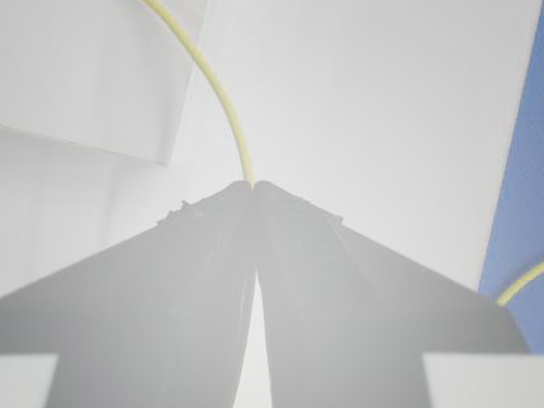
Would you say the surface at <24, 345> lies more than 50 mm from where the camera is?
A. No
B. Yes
B
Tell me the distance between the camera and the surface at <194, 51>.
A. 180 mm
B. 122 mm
A
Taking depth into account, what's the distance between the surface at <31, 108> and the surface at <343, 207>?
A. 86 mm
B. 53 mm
A
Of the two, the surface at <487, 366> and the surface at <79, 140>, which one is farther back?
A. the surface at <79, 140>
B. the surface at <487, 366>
A
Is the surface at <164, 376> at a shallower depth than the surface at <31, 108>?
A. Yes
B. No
A
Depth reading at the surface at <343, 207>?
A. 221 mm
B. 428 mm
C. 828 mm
A
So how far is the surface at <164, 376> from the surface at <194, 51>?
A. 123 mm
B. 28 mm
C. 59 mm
A
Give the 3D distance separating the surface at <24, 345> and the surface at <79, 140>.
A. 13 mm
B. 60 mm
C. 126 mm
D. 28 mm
C
